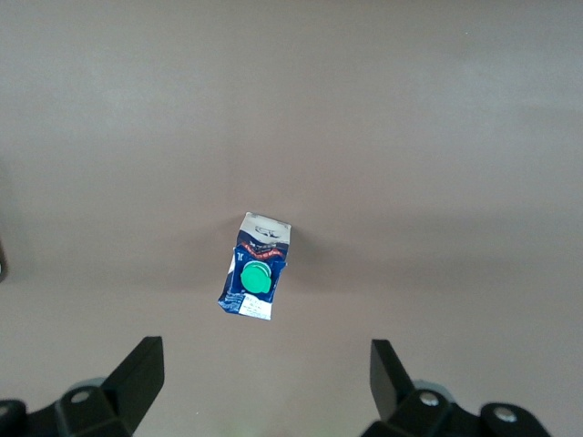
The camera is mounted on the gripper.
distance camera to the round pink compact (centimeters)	No round pink compact visible
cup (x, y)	Not found
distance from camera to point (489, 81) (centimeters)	53
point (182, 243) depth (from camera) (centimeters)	58
